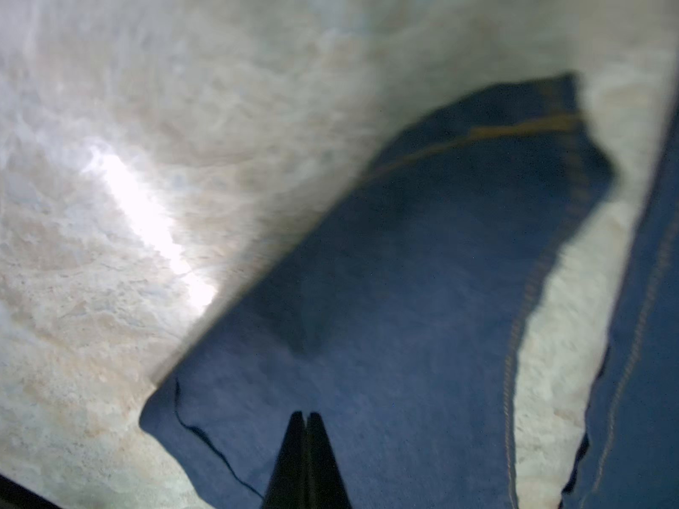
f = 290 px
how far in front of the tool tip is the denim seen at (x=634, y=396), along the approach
0.062 meters
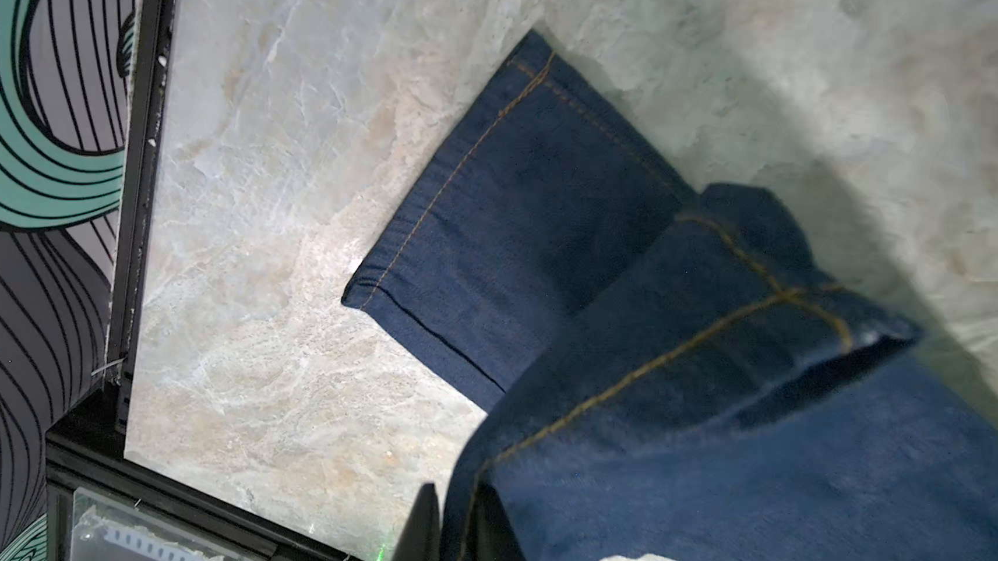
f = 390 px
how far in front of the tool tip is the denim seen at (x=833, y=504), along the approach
0.093 meters
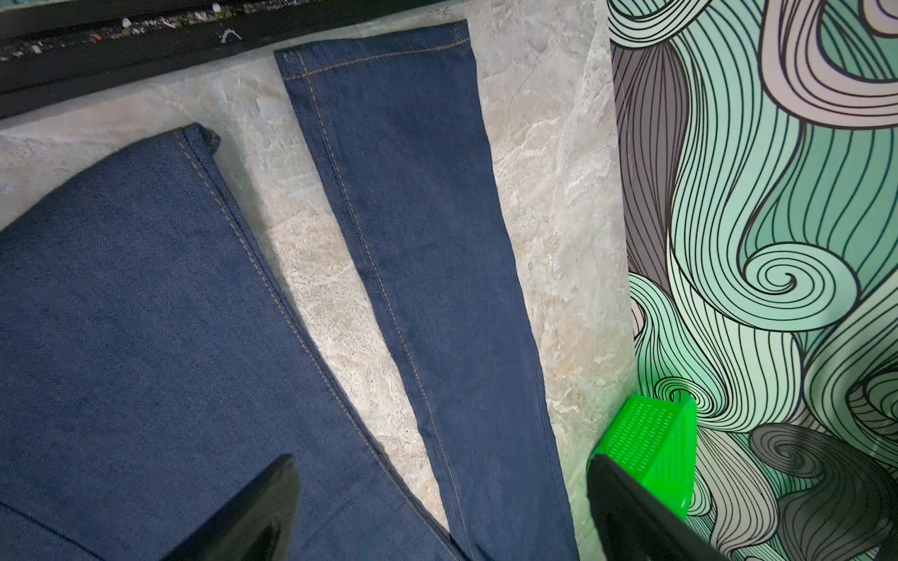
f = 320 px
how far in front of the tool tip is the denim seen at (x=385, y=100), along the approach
0.214 meters
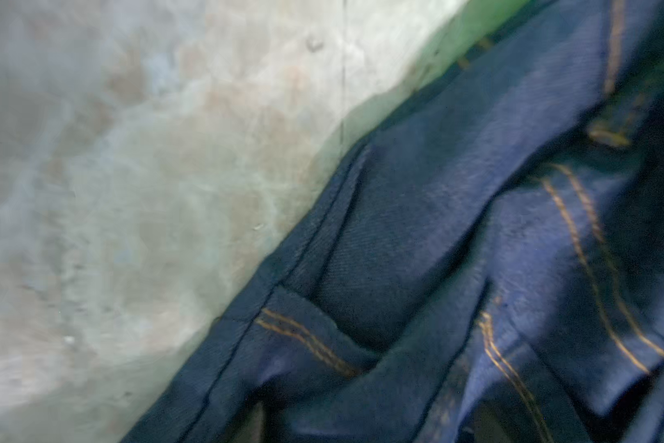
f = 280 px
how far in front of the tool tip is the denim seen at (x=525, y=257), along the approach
0.014 meters
